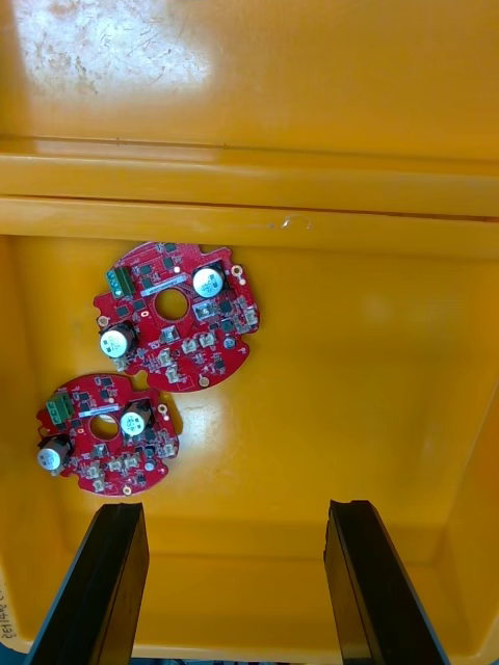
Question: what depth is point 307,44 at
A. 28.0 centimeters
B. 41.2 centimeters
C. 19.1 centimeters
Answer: C. 19.1 centimeters

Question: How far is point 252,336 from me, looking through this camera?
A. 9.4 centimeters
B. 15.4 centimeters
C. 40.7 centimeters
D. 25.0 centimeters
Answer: D. 25.0 centimeters

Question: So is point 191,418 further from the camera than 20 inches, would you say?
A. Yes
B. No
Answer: B. No

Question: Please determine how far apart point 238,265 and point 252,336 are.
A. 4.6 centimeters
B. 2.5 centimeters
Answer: A. 4.6 centimeters

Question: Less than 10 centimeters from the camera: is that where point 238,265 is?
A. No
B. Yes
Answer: A. No

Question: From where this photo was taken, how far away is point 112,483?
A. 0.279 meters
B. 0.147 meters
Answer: A. 0.279 meters

